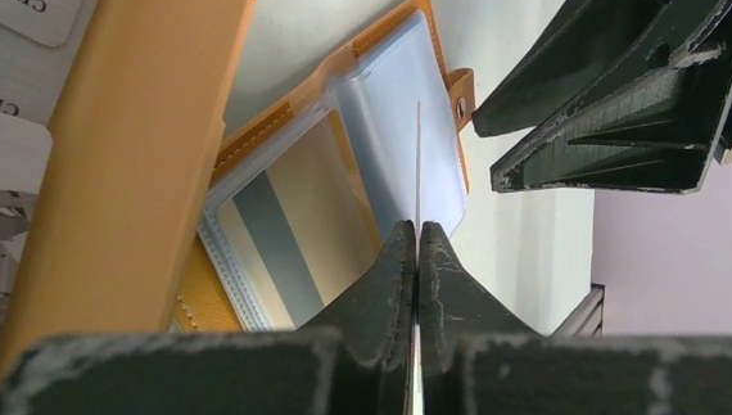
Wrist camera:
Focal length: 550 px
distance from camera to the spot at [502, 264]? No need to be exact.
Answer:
35 cm
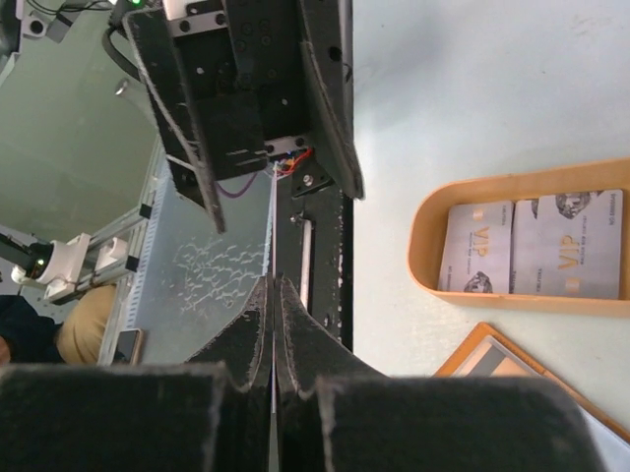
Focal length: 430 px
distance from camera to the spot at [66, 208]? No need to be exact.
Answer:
186 cm
